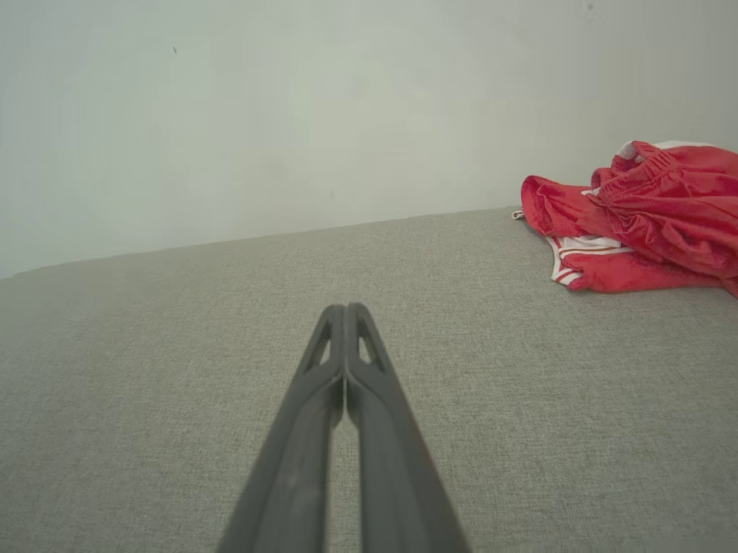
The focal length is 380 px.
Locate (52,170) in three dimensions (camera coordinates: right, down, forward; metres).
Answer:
(-0.569, -0.191, 0.654)

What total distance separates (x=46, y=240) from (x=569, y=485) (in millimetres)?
934

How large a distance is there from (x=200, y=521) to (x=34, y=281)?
1.674 ft

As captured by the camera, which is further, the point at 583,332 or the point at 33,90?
the point at 33,90

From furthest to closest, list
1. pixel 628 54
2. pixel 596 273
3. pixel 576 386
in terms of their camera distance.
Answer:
pixel 628 54
pixel 596 273
pixel 576 386

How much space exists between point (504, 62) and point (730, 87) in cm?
32.5

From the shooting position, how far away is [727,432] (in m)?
0.181

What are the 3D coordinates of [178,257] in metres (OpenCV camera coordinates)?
(-0.242, -0.024, 0.470)

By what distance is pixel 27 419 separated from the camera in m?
0.251

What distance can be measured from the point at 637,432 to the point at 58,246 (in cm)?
93.9

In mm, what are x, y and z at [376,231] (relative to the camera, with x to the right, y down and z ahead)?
(7, -53, 452)

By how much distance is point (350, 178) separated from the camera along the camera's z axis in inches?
24.88

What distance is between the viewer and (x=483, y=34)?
532mm

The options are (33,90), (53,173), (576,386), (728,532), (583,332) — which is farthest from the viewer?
(53,173)

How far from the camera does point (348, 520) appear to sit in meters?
0.172

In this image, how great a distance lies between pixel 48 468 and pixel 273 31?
57.6cm

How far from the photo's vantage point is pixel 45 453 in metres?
0.225

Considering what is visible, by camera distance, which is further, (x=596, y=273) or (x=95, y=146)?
(x=95, y=146)

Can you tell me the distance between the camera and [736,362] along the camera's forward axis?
0.215 metres

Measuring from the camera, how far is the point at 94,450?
0.222 m

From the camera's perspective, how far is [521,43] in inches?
21.04

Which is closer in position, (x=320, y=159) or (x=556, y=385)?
(x=556, y=385)

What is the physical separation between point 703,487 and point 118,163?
0.812m
